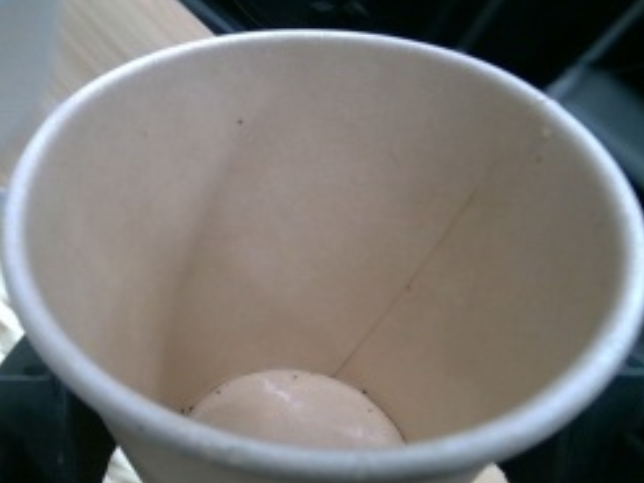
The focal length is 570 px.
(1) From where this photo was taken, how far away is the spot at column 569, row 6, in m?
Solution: roughly 1.942 m
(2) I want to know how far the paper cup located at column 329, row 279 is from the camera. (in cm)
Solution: roughly 13.5 cm
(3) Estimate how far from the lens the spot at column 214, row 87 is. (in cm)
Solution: roughly 9.2 cm
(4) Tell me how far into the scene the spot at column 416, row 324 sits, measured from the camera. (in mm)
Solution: roughly 125 mm
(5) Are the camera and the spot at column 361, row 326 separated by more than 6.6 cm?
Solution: yep
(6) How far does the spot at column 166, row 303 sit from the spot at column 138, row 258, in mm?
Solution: roughly 24 mm
